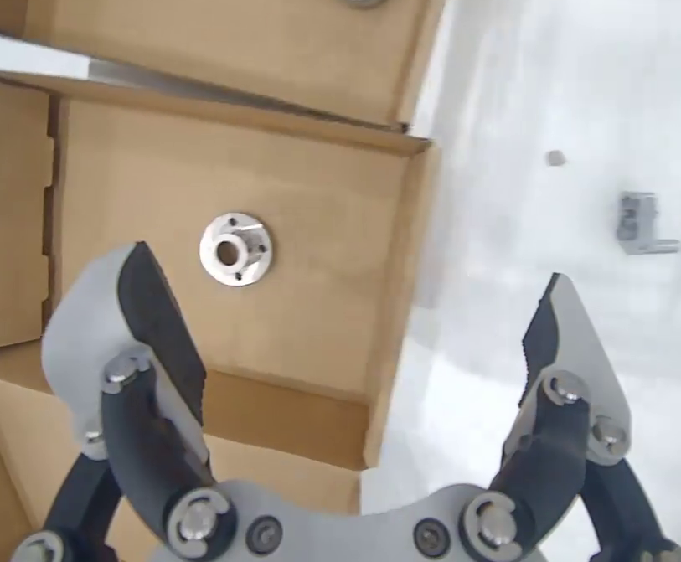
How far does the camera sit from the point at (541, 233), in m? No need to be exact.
0.28m.
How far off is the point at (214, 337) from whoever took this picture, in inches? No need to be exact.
13in.
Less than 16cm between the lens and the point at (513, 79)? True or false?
False.
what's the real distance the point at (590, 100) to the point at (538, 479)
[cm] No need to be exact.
28cm.
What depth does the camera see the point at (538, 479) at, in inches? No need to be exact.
3in.
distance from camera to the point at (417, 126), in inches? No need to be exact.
11in.
